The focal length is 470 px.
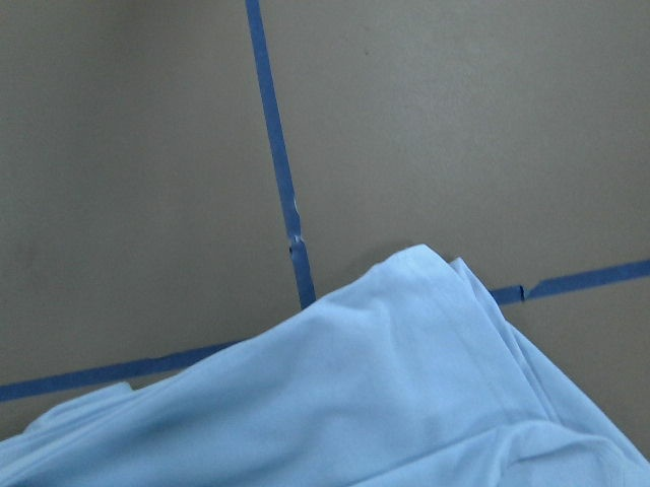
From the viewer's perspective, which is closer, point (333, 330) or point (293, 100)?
point (333, 330)

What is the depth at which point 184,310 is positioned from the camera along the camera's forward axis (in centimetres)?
29.2

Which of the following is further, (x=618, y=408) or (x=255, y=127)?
(x=255, y=127)

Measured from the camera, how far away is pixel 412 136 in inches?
12.27

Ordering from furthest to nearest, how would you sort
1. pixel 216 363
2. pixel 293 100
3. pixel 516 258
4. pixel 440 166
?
pixel 293 100
pixel 440 166
pixel 516 258
pixel 216 363

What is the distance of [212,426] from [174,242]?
0.384 feet

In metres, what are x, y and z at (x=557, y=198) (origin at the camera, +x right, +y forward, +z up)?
(0.143, 0.292, 0.027)

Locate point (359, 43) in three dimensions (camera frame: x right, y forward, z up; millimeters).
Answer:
(23, 335, 142)

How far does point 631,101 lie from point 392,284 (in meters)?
0.201

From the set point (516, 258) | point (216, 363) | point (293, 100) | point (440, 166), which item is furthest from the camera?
point (293, 100)

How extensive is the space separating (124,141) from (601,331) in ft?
1.078

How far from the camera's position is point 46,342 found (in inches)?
11.53

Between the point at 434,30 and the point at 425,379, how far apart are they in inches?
9.39

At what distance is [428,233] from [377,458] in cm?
13.3

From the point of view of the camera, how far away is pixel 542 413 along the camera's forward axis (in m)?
0.255

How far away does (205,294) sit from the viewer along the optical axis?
294mm

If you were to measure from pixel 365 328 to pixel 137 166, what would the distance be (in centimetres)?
19.1

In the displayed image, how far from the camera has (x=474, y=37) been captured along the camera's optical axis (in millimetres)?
328

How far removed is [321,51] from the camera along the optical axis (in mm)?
336

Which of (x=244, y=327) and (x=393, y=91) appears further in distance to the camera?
(x=393, y=91)

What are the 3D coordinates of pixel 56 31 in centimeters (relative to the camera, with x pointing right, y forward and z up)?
(-20.9, 36.2, 16.3)

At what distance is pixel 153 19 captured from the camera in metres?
0.356

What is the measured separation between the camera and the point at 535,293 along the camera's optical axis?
0.910ft
